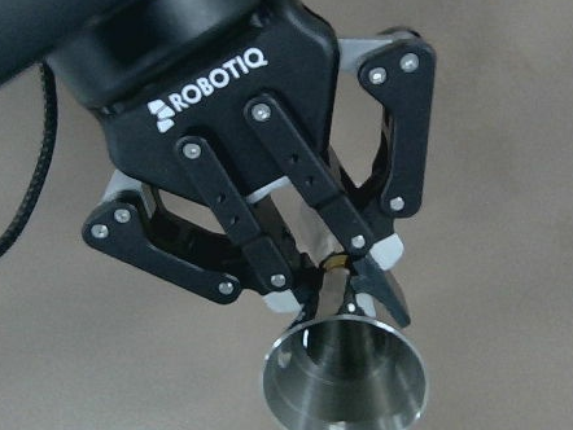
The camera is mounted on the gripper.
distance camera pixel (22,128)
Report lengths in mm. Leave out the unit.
370
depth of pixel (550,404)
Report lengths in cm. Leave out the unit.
30.2
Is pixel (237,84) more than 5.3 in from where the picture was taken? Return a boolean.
true
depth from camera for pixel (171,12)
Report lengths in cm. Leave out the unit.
15.7
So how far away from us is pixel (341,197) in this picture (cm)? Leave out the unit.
19.5
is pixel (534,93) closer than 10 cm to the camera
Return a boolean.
false
